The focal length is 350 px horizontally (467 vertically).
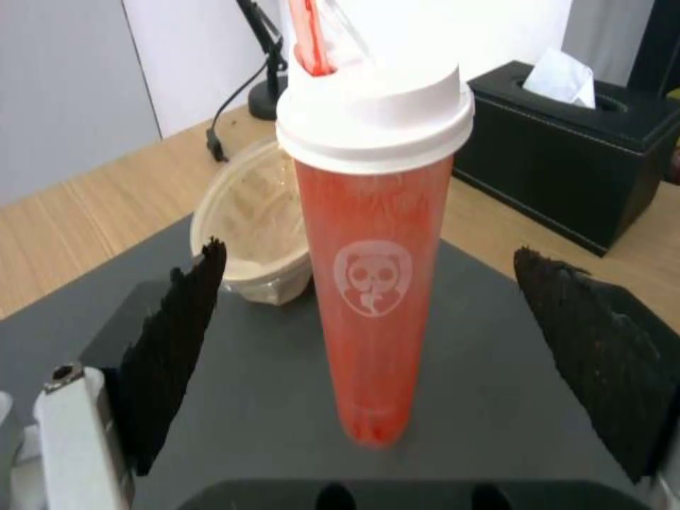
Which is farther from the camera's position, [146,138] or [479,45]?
[146,138]

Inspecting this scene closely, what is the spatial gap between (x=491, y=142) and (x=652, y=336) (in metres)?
0.37

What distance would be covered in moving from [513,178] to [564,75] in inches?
4.31

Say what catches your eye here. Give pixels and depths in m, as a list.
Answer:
- cup [372,282]: 0.156 m

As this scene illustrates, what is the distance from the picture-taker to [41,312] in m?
0.34

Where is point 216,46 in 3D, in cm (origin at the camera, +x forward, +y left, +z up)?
(96.3, 34.8, 44.1)

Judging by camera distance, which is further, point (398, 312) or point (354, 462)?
point (354, 462)

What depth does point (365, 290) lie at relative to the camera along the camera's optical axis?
0.16 m

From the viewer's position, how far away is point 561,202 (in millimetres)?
372

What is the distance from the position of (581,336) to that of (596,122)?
33.6cm

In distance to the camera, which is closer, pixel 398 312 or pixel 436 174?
pixel 436 174

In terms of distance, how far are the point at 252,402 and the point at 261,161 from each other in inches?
7.84

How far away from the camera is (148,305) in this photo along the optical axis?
0.275 feet

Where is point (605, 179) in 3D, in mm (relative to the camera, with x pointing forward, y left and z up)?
(333, -260, 56)

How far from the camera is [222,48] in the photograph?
3.186ft

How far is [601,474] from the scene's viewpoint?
0.22m

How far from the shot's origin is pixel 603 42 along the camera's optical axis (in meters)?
0.57

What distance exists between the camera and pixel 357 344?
18.1 centimetres
